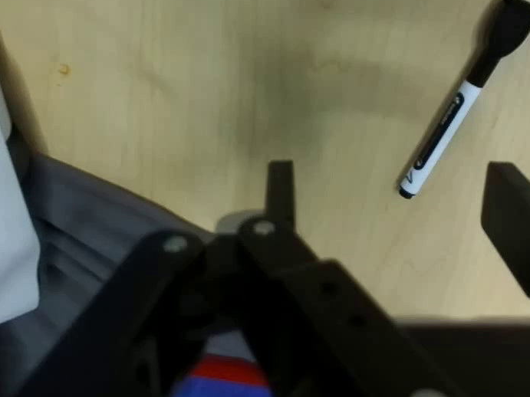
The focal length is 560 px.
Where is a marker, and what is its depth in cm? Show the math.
Position in the image: (455, 113)
Edges: (416, 194), (525, 0)
Apparent size = √((525 − 416)² + (194 − 0)²) = 223 px
True size ≈ 12.4 cm
Depth = focal length × true size ÷ apparent size = 560 × 12.4 ÷ 223 = 31.1 cm
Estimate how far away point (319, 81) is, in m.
0.334
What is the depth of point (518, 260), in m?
0.142
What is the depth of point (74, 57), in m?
0.367
